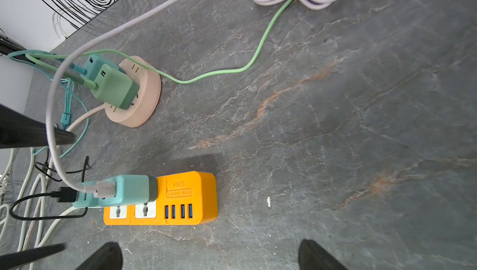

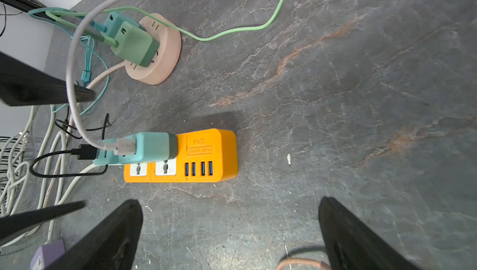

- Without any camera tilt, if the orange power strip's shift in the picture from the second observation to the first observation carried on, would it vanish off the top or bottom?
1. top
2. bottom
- 2
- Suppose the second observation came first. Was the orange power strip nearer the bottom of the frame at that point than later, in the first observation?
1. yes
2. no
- 2
